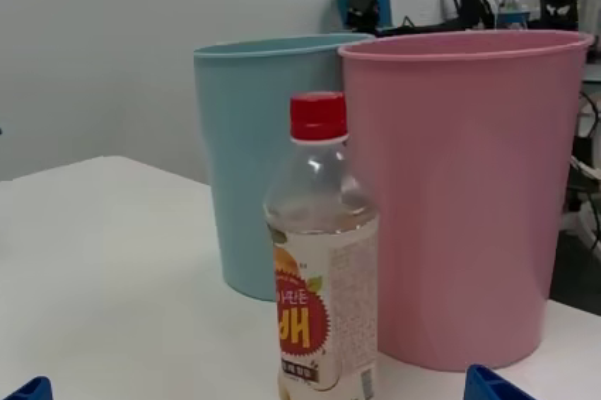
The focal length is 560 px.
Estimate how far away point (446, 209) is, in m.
0.349
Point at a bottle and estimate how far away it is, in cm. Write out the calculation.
Location: (320, 269)
Edges: (273, 268), (376, 260)
Span in pixels = √((376 − 273)² + (268 − 260)²) = 103 px
Real span ≈ 5.9 cm
Depth = focal length × real span / span in pixels = 560 × 5.9 / 103 = 32.1 cm
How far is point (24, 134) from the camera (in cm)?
148.0
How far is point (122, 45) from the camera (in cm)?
158.7
